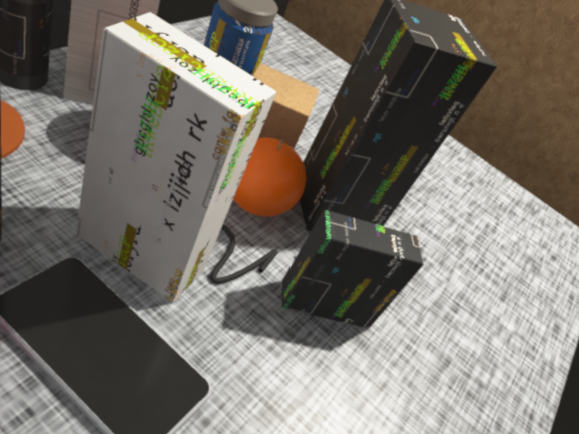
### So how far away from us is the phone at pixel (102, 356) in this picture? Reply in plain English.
Approximately 33.7 cm.

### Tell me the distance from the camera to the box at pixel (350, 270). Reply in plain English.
About 39.3 cm from the camera.

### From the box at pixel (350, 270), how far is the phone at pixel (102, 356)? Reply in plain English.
Around 18.0 cm.

